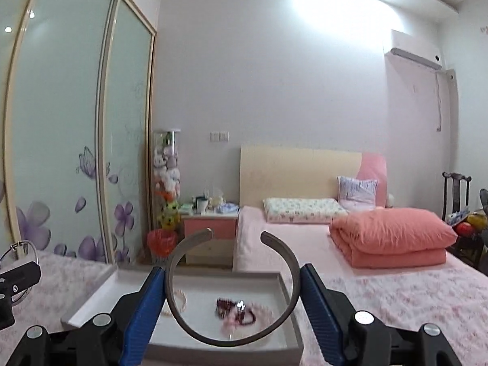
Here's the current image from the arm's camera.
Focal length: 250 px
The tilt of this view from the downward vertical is 83 deg.
